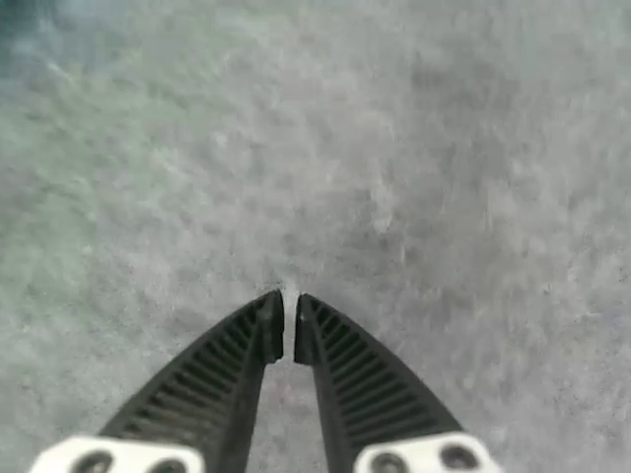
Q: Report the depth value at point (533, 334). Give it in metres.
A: 0.215 m
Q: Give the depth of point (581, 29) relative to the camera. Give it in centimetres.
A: 21.3 cm
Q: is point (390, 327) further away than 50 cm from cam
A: nope
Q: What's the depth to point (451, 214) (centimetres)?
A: 20.1 cm
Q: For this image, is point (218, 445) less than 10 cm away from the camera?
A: yep
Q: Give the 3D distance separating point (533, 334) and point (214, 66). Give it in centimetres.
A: 18.8 cm
